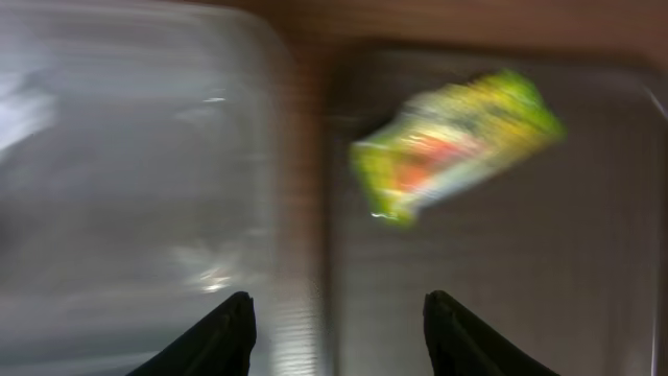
- the yellow-green printed snack wrapper width: 7.4cm.
- the yellow-green printed snack wrapper depth: 23.3cm.
